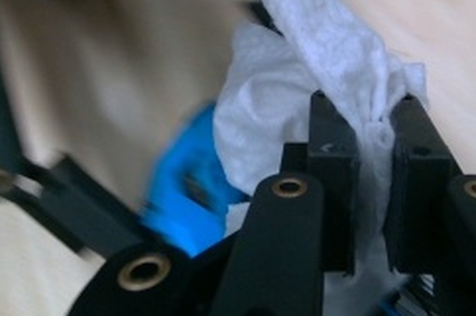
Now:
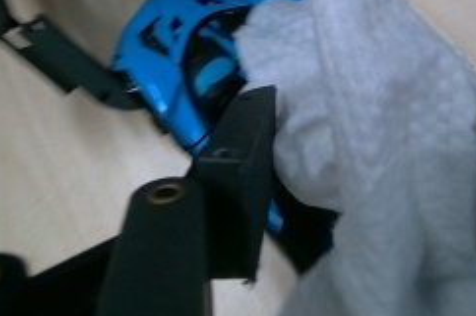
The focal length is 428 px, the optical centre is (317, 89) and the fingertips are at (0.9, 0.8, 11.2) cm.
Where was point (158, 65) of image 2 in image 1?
[202, 221]
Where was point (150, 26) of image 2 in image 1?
[190, 166]
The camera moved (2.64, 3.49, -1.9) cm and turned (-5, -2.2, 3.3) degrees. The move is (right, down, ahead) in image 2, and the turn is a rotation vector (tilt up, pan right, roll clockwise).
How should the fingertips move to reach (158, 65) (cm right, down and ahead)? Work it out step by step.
In image 1: (202, 221)
Lens distortion: small
Corrected for the turn = (202, 221) rotated by (5, 2.2, -3.3) degrees = (228, 186)
Disparity in y = 186 - 65 = 121 px
Pixels from centre = 186 - 89 = 97 px
Depth = (focal length * move down - pixels from centre * move ahead) / disparity = (428 * 3.49 - 97 * (-1.9)) / 121 = (1493.72 - (-184.3)) / 121 = 1678.02 / 121 = 13.9 cm
Right of the camera = (x - centre x) * depth / focal length = (158 - 317) * 13.9 / 428 = -5.2 cm
Down from the camera = (y - centre y) * depth / focal length = (65 - 89) * 13.9 / 428 = -0.8 cm
From the fingertips = (right, down, depth) - fingertips = (-5.2, -0.8, 13.9) - (0.9, 0.8, 11.2) = (-6.1, -1.6, 2.7) cm
Is that point where the fingertips would close? no
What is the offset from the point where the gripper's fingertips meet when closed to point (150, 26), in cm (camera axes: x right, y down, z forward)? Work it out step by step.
In image 1: (190, 166)
Lens distortion: small
Corrected for the turn = (190, 166) rotated by (5, 2.2, -3.3) degrees = (213, 134)
Disparity in y = 134 - 26 = 108 px
Pixels from centre = 134 - 89 = 45 px
Depth = (focal length * move down - pixels from centre * move ahead) / disparity = (428 * 3.49 - 45 * (-1.9)) / 108 = (1493.72 - (-85.5)) / 108 = 1579.22 / 108 = 14.6 cm
Right of the camera = (x - centre x) * depth / focal length = (150 - 317) * 14.6 / 428 = -5.7 cm
Down from the camera = (y - centre y) * depth / focal length = (26 - 89) * 14.6 / 428 = -2.1 cm
From the fingertips = (right, down, depth) - fingertips = (-5.7, -2.1, 14.6) - (0.9, 0.8, 11.2) = (-6.6, -2.9, 3.4) cm
Is that point where the fingertips would close? no
